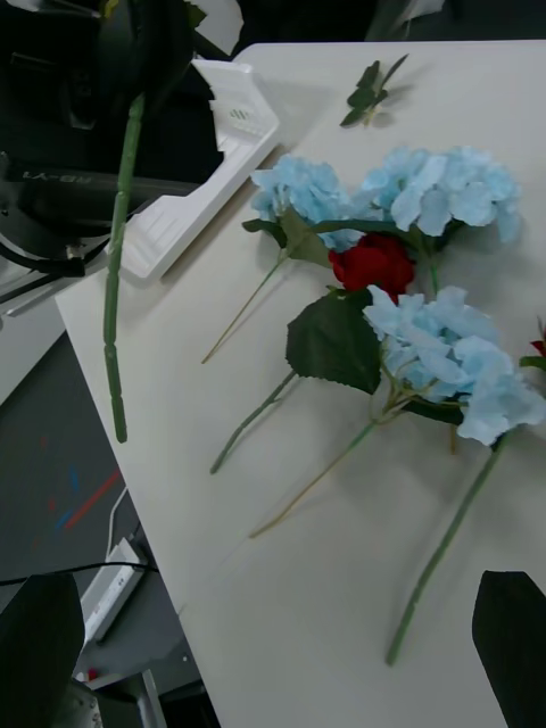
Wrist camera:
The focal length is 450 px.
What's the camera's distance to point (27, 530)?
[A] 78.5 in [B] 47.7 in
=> [A] 78.5 in
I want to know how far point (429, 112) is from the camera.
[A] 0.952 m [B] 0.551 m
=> [B] 0.551 m
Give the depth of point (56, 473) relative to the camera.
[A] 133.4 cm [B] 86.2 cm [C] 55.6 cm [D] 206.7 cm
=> [D] 206.7 cm
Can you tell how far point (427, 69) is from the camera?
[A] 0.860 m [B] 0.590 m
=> [B] 0.590 m
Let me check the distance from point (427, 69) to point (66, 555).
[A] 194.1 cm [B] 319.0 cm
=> [A] 194.1 cm
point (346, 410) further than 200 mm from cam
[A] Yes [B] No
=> [A] Yes
